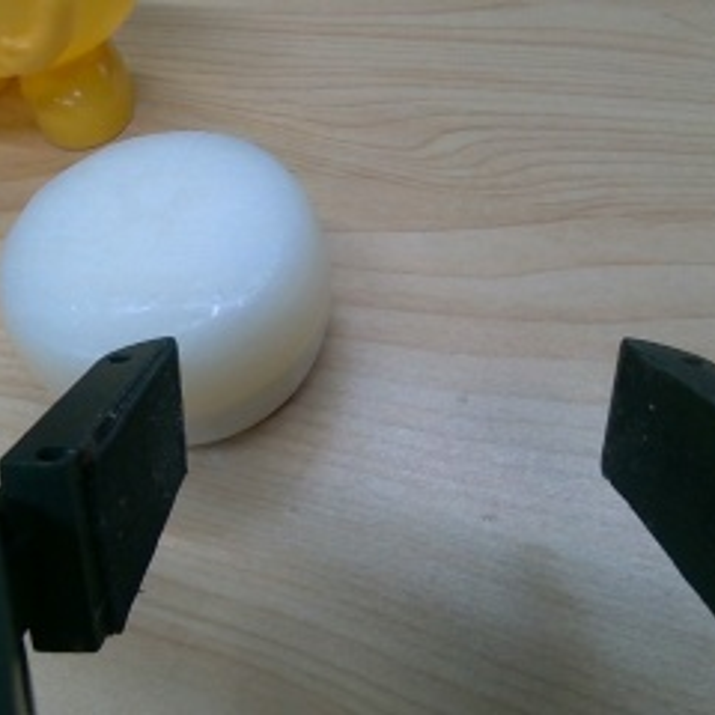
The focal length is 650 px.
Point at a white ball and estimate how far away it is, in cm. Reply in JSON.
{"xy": [165, 242], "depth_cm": 12.3}
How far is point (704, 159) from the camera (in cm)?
17.4
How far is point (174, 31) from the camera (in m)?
0.23
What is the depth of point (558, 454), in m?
0.13
